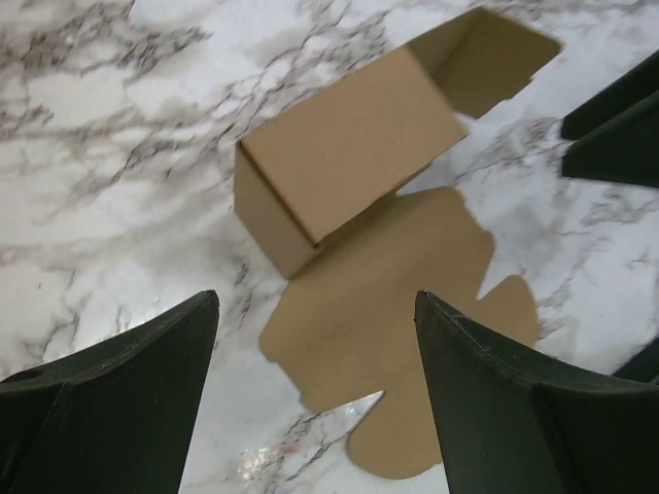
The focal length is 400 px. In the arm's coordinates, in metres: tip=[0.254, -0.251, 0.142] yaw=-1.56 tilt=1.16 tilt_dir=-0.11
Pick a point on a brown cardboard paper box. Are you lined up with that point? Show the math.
Brown cardboard paper box: pixel (333, 159)
Where the gripper would land, going straight down: (274, 329)
Gap right in the image: about 0.012 m
Gap up in the image: about 0.071 m
Image right, in the arm's axes = (cos(yaw), sin(yaw)) = (cos(-1.56), sin(-1.56)) = (0.011, -1.000)
Image up, in the arm's axes = (-sin(yaw), cos(yaw)) = (1.000, 0.011)
Move = gap right * image right + gap up * image up = 0.012 * (0.011, -1.000) + 0.071 * (1.000, 0.011) = (0.071, -0.011) m
Target = tip + move = (0.254, -0.251) + (0.071, -0.011) = (0.325, -0.262) m
Length of the move = sqrt(0.071^2 + (-0.011)^2) = 0.072 m
Lined up (within 0.02 m)? 0.072 >= 0.02, so no
